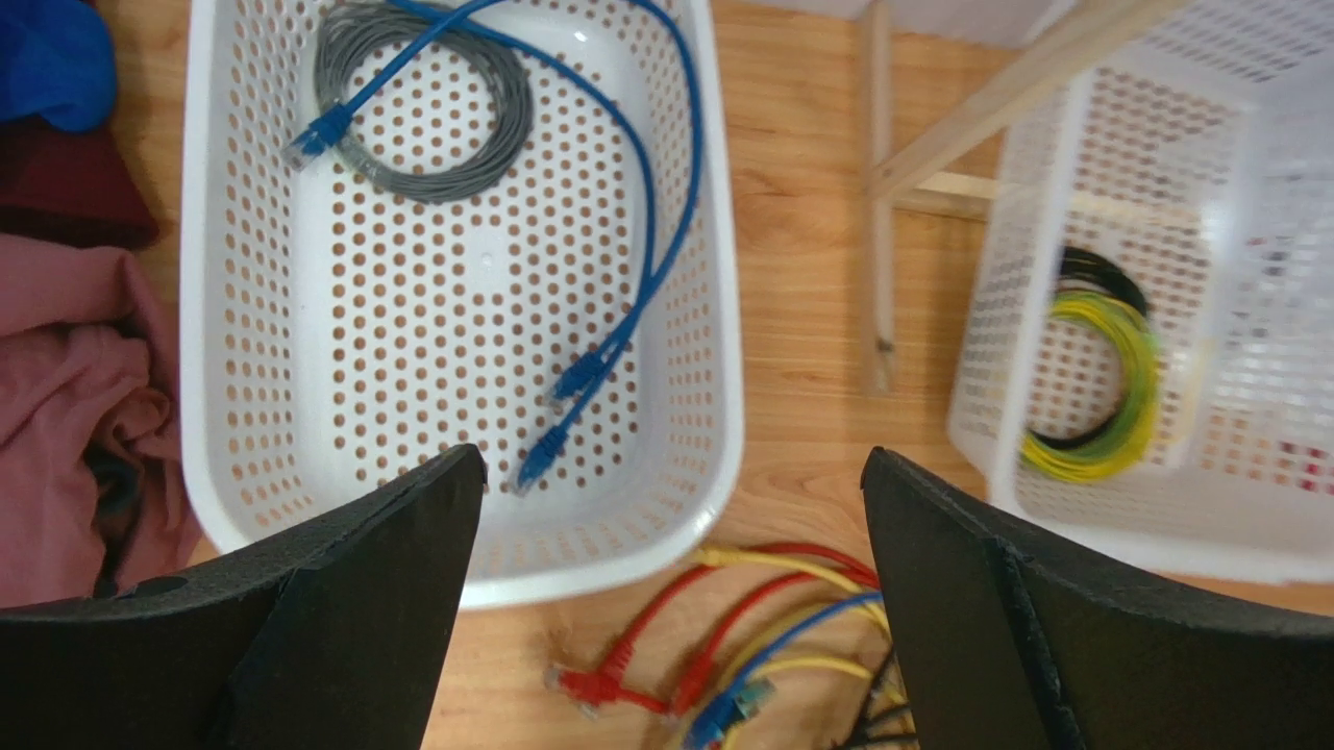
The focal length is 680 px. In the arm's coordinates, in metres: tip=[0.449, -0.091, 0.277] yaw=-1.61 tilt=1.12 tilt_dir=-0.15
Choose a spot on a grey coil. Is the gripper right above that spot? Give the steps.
Grey coil: at (416, 95)
Where the gripper would land: (572, 511)
Error right in the image ≈ -0.104 m
Error up in the image ≈ 0.235 m
Image right, in the arm's axes = (cos(yaw), sin(yaw)) = (cos(-1.61), sin(-1.61)) = (-0.039, -0.999)
Image up, in the arm's axes = (-sin(yaw), cos(yaw)) = (0.999, -0.039)
Move = error right * image right + error up * image up = -0.104 * (-0.039, -0.999) + 0.235 * (0.999, -0.039) = (0.239, 0.095) m
New position = tip + move = (0.449, -0.091) + (0.239, 0.095) = (0.688, 0.004) m
Length of the move = sqrt(0.239^2 + 0.095^2) = 0.257 m
Lined up (within 0.02 m)? 0.257 >= 0.02, so no
